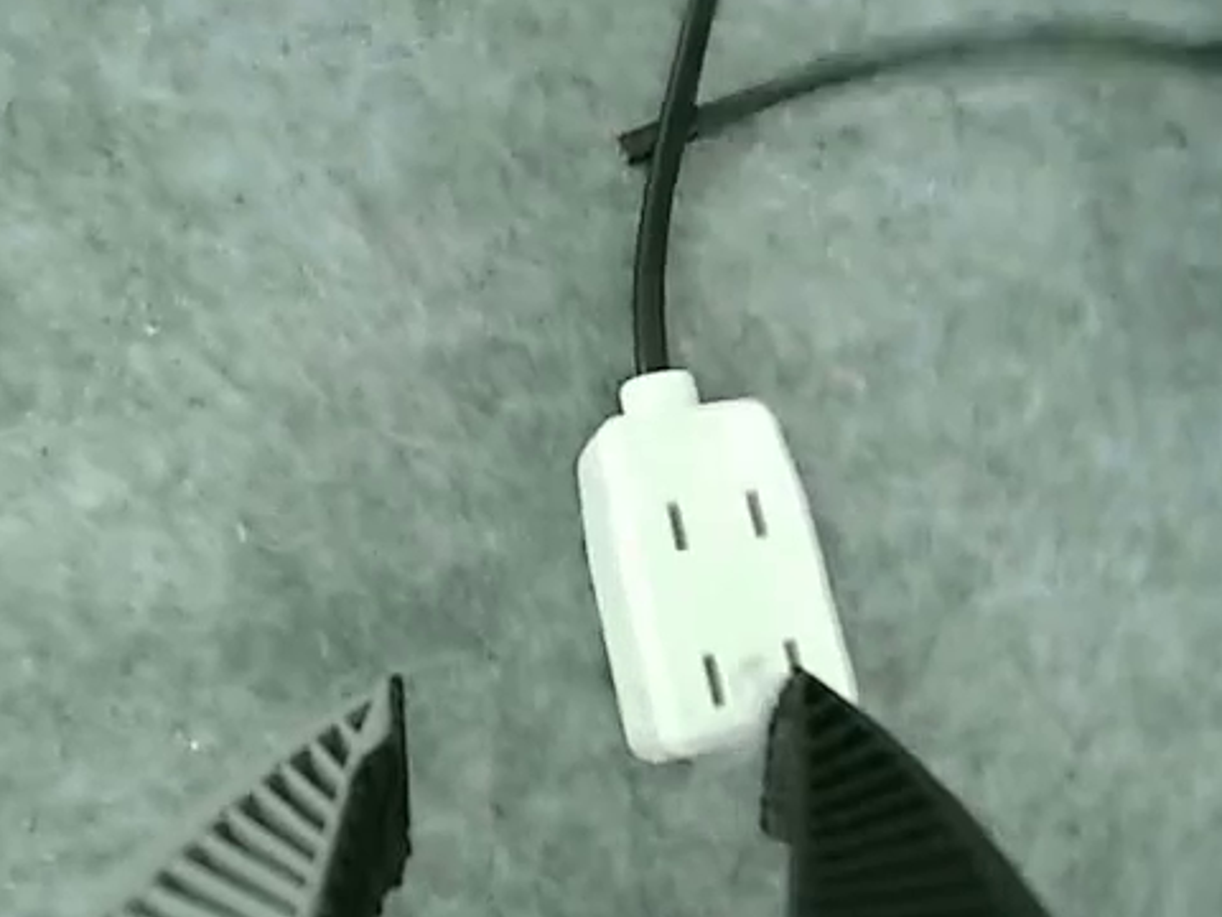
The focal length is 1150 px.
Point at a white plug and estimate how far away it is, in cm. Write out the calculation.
Pixel: (701, 536)
Endpoints: (665, 373), (747, 743)
Size in pixels = √((747 − 665)² + (743 − 373)²) = 379 px
Actual size ≈ 5.6 cm
Depth = focal length × actual size / size in pixels = 1150 × 5.6 / 379 = 17.0 cm
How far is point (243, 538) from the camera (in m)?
0.170
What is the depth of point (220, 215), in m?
0.177
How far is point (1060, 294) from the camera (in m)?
0.201
